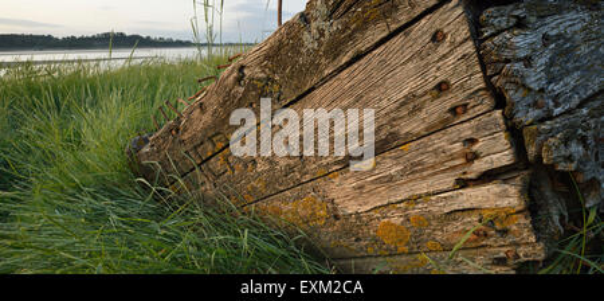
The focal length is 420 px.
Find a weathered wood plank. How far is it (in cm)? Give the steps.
Pixel: (415, 221)
Edge pixels: (254, 210), (528, 215)
Apparent size = √((528 − 254)² + (215 − 210)²) = 274 px
True size ≈ 95.0 cm
Distance = focal length × true size / apparent size = 420 × 95.0 / 274 = 145.6 cm
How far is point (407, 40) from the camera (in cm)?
129.2
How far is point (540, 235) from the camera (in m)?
1.296
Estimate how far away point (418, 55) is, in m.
1.285
